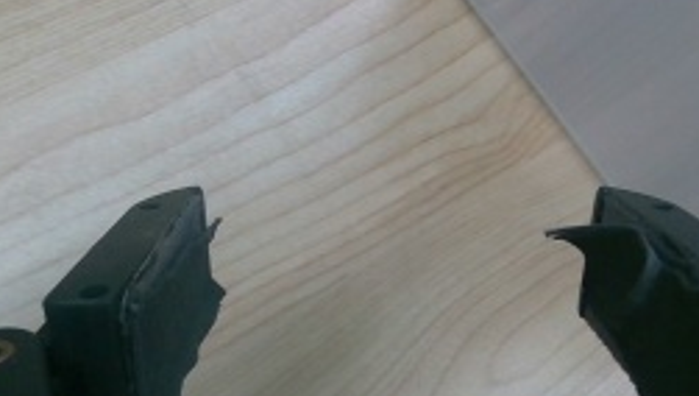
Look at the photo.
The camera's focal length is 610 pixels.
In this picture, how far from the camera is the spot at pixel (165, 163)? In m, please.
Approximately 0.164 meters
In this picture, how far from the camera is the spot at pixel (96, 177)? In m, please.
Approximately 0.160 meters
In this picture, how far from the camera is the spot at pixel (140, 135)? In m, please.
Approximately 0.166 meters
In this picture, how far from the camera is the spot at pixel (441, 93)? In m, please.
Approximately 0.185 meters
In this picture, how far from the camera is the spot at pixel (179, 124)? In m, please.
Approximately 0.168 meters
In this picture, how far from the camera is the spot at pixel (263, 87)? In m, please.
Approximately 0.176 meters
